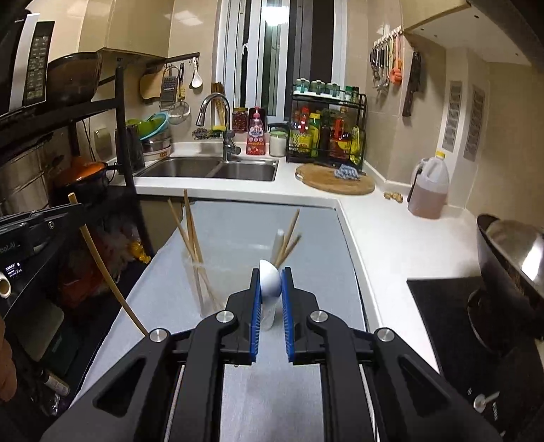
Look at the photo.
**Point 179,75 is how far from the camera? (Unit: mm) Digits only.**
1020

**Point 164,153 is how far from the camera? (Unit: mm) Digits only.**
1139

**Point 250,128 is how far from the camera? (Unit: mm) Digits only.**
1150

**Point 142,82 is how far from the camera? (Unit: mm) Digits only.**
1008

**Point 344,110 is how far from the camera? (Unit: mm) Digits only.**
998

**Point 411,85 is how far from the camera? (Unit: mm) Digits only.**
568

